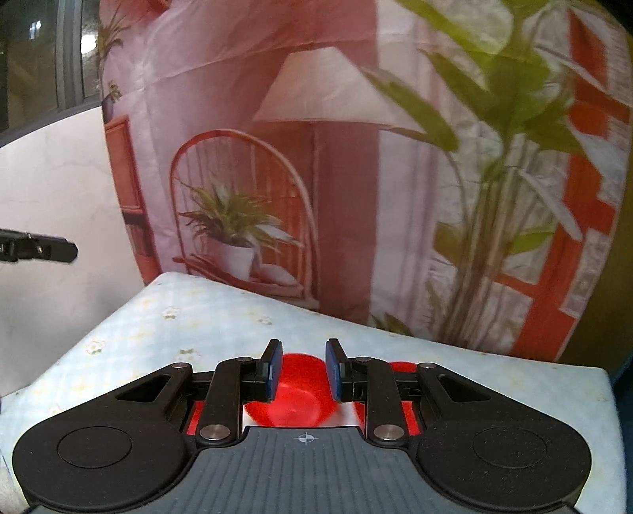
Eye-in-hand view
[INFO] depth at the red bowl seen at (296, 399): 14.5 inches
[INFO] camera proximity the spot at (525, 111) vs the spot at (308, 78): the spot at (525, 111)
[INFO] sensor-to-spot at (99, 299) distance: 40.7 inches
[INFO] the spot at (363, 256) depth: 20.3 inches
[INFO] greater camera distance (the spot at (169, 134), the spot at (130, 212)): the spot at (130, 212)
